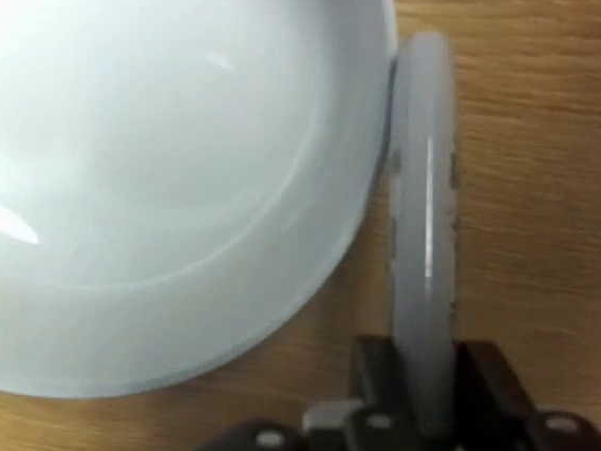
Question: Does the green marker measure less than 1in from side to side?
Answer: Yes

Question: How far from the camera would you say the green marker is? No need to be exact.
Answer: Approximately 6in

Question: Along its longest axis, how long is the green marker? No need to be exact.
Answer: Approximately 3in

